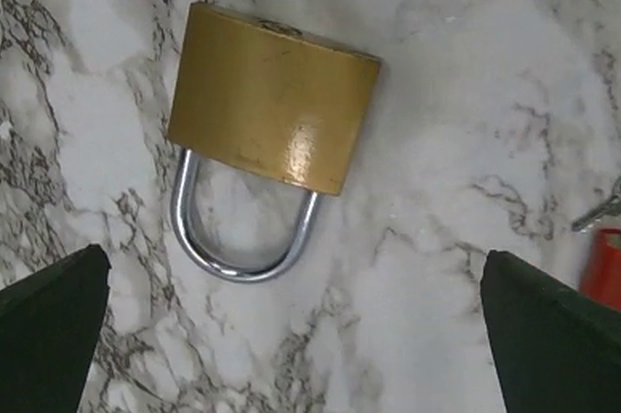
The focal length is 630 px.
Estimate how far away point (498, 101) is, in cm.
21.5
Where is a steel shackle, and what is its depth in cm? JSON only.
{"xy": [242, 244], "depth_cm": 25.2}
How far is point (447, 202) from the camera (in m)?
0.231
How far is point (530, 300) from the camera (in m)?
0.118
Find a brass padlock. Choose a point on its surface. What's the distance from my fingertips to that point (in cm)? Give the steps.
Where the fingertips would meet: pixel (294, 269), depth ≈ 14.9 cm
Brass padlock: pixel (274, 98), depth ≈ 21.1 cm
Forward = object depth - fingertip depth = 21.1 - 14.9 = 6.2 cm
Right of the fingertips ≈ -0.9 cm
Down from the fingertips ≈ -5.0 cm
Total distance = sqrt(forward^2 + right^2 + down^2) = sqrt(6.2^2 + (-0.9)^2 + (-5.0)^2) = 8.0 cm
